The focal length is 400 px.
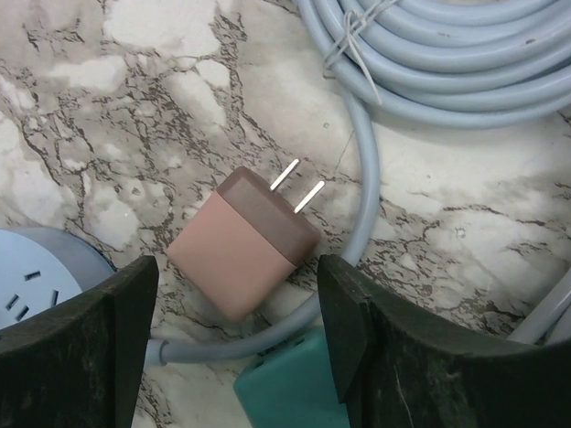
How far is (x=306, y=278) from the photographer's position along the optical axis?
165 millimetres

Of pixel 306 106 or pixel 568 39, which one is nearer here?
pixel 568 39

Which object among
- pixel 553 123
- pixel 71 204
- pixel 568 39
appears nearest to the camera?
pixel 568 39

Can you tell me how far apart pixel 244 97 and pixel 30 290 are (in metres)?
0.12

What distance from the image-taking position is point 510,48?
0.12 m

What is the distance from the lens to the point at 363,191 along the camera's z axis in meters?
0.16

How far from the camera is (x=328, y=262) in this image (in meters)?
0.14

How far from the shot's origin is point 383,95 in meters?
0.14

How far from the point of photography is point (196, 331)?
0.17 metres

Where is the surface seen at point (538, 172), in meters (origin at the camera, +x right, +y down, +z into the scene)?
(0.096, -0.016, 0.157)

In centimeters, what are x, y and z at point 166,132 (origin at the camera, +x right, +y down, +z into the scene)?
(-5.4, -3.7, 17.5)

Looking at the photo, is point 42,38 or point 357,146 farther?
point 42,38

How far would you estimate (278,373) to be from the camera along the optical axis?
0.457 ft

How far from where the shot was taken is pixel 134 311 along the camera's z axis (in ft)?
0.38

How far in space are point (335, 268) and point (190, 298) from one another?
0.243 feet

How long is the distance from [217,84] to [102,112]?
0.185 feet

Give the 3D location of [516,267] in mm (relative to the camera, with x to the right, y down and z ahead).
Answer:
(87, 20, 156)

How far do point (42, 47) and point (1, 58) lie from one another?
0.02 metres

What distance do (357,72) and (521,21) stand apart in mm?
49

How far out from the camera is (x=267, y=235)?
0.14 meters

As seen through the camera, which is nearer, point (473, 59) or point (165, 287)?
point (473, 59)

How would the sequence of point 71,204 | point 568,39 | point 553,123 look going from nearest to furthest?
1. point 568,39
2. point 553,123
3. point 71,204

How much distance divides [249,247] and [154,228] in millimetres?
57
